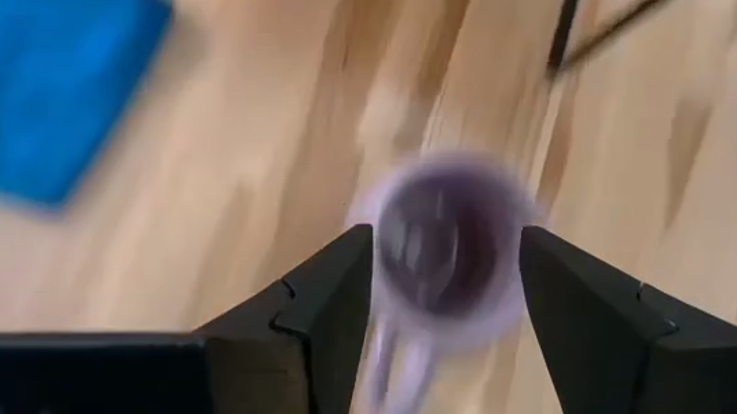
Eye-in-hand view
[INFO] fingertip offset to the blue cloth at (x=68, y=26): Left 0.21 m; up 0.05 m; forward 0.17 m
